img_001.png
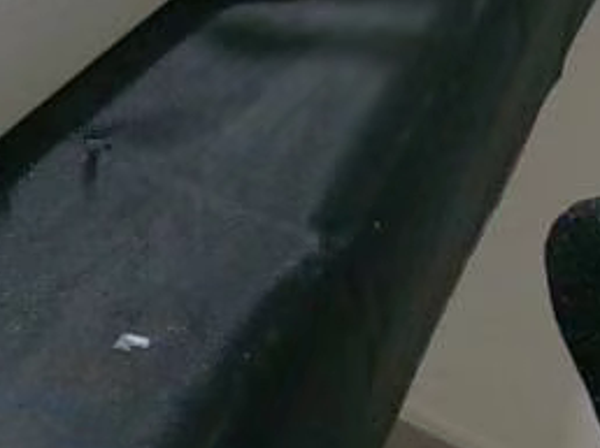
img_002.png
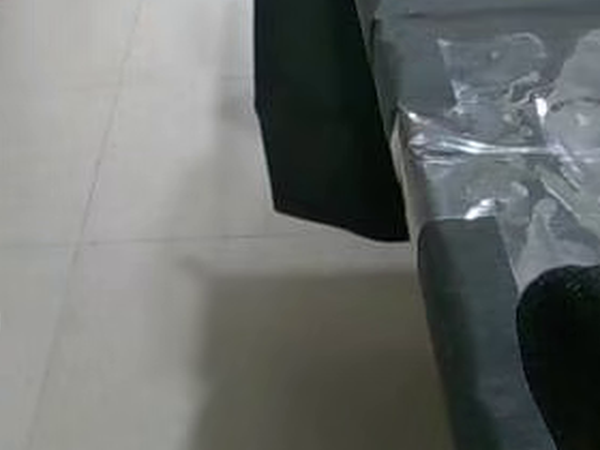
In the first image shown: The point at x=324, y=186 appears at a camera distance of nineteen centimetres.
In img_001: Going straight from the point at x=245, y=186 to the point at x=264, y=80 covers four centimetres.
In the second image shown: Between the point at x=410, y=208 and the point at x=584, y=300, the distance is thirteen centimetres.
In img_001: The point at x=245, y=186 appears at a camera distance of nineteen centimetres.
